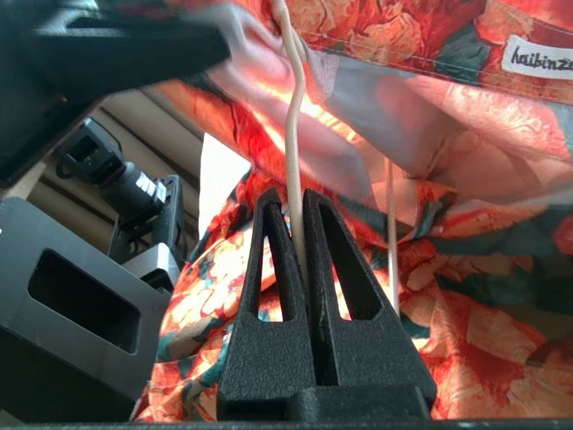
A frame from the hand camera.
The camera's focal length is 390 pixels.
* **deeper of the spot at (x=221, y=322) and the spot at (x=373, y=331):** spot at (x=221, y=322)
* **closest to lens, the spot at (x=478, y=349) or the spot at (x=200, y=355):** spot at (x=478, y=349)
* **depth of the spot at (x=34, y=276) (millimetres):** 376
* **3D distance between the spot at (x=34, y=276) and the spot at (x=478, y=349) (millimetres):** 395
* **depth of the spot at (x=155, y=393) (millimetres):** 386
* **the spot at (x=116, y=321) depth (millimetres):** 444
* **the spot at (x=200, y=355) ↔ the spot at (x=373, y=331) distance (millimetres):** 336
